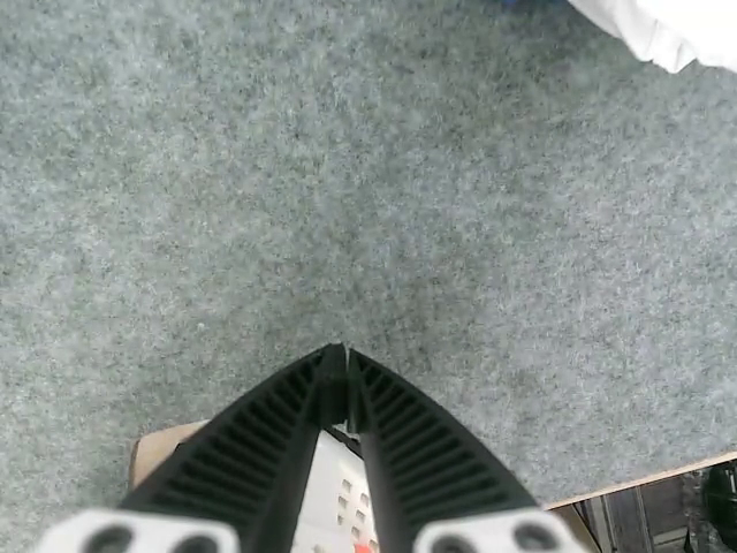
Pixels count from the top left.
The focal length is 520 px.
please estimate depth for the point at (107, 472)
A. 39.0 cm
B. 8.9 cm
C. 23.8 cm
D. 14.6 cm
C.
The counter at (347, 173) is how far from the camera?
A. 20.4 cm
B. 30.2 cm
A.
Give the depth of the point at (673, 349) relative to the camera.
A. 22.9 cm
B. 35.3 cm
A.
Which sits further from the lens, the point at (187, 255) or the point at (384, 452)?
A. the point at (384, 452)
B. the point at (187, 255)
B.
